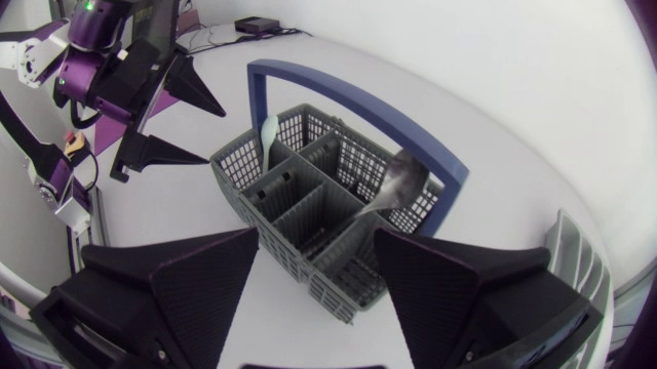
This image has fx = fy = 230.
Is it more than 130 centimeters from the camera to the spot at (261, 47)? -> No.
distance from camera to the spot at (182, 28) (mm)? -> Approximately 1508 millimeters.
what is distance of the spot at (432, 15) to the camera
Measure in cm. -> Estimated at 49 centimeters.
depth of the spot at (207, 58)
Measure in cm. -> Maybe 73 centimeters.
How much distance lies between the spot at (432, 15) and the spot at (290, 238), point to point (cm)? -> Somewhere around 67 centimeters.
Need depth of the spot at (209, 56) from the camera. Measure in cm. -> The spot at (209, 56) sits about 74 centimeters away.
